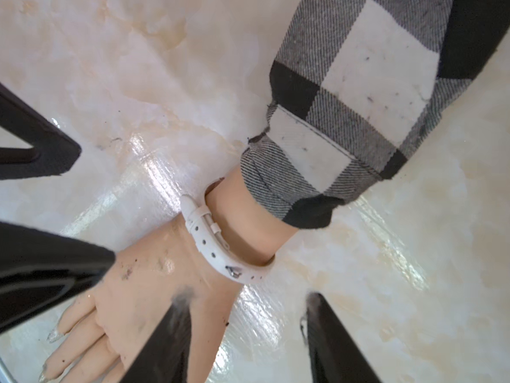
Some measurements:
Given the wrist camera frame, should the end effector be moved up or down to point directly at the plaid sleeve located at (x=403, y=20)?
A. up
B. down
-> A.
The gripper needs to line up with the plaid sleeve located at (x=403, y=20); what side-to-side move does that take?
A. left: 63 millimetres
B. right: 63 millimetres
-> B.
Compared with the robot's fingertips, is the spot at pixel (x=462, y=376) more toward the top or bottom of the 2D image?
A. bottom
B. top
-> A.
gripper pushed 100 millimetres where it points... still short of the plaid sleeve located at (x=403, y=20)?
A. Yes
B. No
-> B.
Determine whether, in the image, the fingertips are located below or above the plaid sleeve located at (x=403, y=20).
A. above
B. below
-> B.
